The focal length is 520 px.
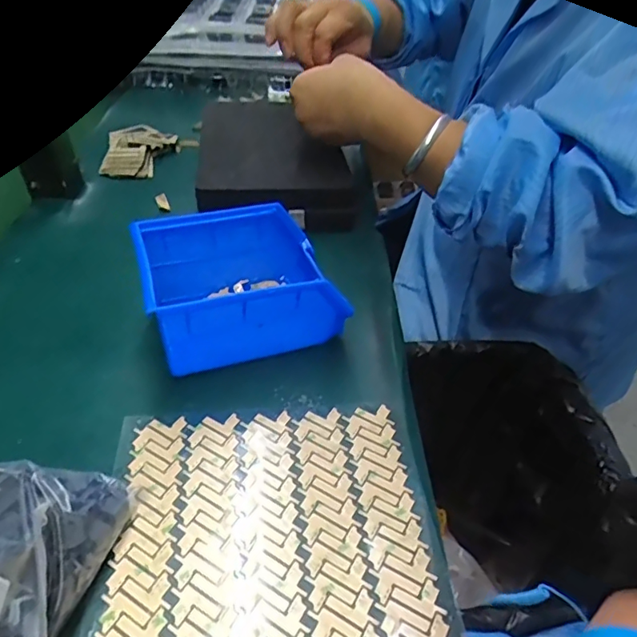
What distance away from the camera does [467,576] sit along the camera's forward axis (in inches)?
25.99

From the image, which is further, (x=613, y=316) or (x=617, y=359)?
(x=617, y=359)

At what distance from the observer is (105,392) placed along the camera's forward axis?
1.143 feet

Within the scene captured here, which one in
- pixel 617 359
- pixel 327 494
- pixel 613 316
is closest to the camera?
pixel 327 494

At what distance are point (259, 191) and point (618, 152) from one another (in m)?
0.303

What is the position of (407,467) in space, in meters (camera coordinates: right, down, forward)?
(0.054, 0.091, 0.316)

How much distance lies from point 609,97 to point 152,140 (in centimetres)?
50.5

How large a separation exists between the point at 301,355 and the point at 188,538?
151mm

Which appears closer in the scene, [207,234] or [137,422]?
[137,422]

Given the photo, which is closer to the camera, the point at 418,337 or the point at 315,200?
the point at 315,200

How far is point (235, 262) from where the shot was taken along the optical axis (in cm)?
43.7

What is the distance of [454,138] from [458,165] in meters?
0.046

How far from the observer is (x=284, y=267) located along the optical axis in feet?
1.456

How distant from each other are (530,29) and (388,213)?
0.306 metres

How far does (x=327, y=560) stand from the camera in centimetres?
27.4

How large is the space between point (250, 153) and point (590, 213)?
1.152 feet

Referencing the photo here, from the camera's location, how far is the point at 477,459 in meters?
0.664

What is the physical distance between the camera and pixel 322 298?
35.5 centimetres

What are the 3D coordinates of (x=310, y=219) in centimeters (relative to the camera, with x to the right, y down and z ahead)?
(-0.8, -9.8, 51.2)

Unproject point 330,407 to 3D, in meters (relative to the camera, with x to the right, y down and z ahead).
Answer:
(0.008, 0.061, 0.355)

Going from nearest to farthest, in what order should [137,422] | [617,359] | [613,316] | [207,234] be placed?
[137,422]
[207,234]
[613,316]
[617,359]

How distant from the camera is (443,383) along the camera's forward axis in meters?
0.643

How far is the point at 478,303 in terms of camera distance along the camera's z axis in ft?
2.065
